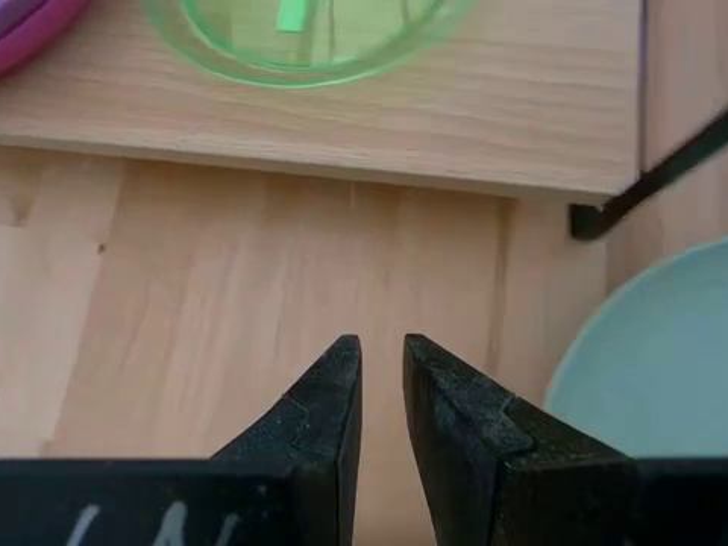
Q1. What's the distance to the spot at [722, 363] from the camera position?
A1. 19.9 centimetres.

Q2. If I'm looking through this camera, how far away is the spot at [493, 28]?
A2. 20.3 centimetres.

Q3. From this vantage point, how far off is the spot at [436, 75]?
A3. 19.9 centimetres.

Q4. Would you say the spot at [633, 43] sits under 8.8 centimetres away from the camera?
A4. No.

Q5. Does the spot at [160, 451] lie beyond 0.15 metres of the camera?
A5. Yes.

